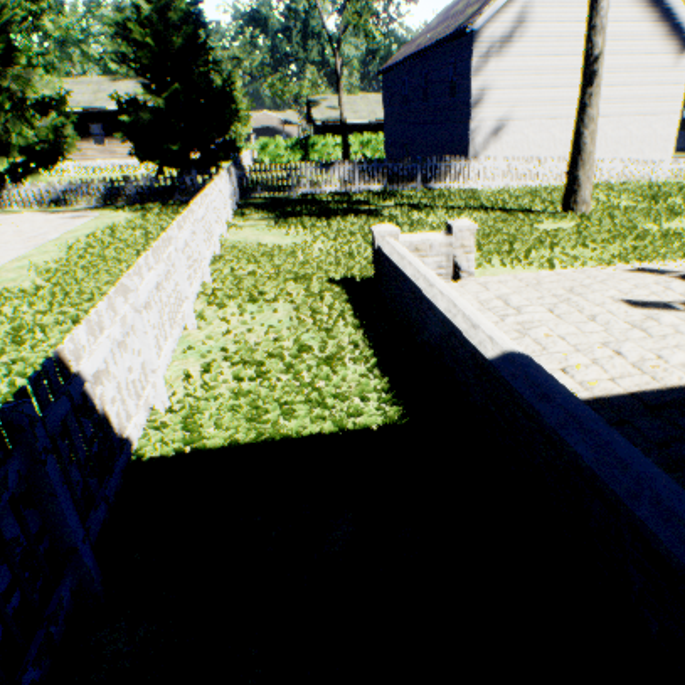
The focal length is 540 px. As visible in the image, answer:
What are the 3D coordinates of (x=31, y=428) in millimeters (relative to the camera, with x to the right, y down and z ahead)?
(-1571, 457, 2880)

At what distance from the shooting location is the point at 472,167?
2369 centimetres

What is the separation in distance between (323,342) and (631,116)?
2453 centimetres

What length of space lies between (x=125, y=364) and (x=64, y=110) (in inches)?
986

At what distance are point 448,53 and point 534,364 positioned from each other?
26.4 meters

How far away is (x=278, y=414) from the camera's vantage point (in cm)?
541

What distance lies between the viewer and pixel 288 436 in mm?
5036

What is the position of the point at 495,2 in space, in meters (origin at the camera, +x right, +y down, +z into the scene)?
(6.11, -13.11, 22.44)

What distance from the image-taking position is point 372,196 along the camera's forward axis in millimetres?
23111

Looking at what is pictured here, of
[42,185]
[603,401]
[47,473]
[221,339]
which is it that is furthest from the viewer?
[42,185]

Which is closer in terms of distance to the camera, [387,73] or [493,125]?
[493,125]

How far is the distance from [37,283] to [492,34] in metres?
20.4

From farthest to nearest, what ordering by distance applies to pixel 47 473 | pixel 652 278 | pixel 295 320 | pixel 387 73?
pixel 387 73
pixel 652 278
pixel 295 320
pixel 47 473

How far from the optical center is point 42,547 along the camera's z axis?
2.94 metres

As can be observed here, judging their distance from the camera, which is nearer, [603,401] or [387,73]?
[603,401]

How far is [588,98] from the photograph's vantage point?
591 inches

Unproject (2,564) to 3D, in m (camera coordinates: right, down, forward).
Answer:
(-1.57, 1.04, 2.56)

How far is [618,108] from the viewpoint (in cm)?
2480

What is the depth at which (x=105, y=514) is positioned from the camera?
3753mm

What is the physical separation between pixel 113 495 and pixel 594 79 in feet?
52.4

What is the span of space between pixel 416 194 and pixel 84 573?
2097 centimetres

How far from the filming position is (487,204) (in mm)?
19074
